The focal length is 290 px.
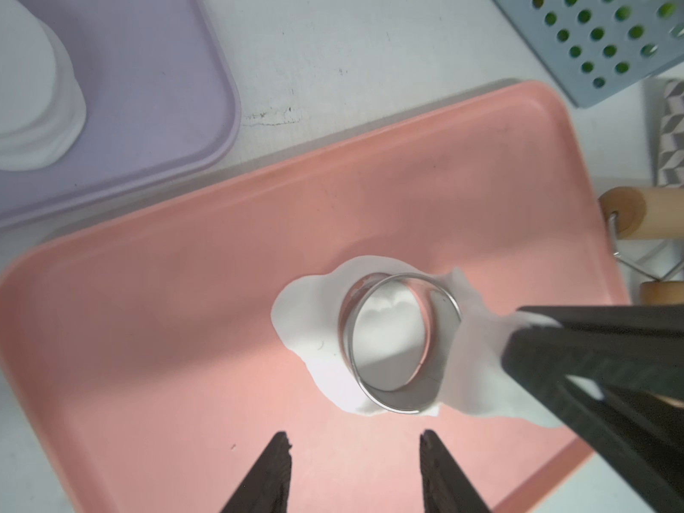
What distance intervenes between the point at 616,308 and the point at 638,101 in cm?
32.8

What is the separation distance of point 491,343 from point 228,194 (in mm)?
154

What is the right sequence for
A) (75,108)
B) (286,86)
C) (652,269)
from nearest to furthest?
1. (75,108)
2. (286,86)
3. (652,269)

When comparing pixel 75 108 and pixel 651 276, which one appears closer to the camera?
pixel 75 108

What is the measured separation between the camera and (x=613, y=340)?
0.07 metres

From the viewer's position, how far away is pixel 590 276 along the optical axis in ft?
0.82

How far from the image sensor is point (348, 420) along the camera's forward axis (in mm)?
184

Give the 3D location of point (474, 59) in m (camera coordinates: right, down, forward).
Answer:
(0.105, -0.146, 0.237)

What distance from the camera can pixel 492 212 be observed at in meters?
0.23

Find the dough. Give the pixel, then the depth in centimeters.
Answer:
[306,329], 18.0 centimeters

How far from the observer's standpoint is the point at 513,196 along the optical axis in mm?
236

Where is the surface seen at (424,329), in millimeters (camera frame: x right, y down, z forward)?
(57, 48, 199)

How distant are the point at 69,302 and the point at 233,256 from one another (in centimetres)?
8.5

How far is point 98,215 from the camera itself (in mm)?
154

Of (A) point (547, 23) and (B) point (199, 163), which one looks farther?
(A) point (547, 23)

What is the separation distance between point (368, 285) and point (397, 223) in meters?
0.05

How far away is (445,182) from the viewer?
219 millimetres

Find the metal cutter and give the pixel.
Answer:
(403, 399)

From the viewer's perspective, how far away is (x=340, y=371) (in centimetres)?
18.3
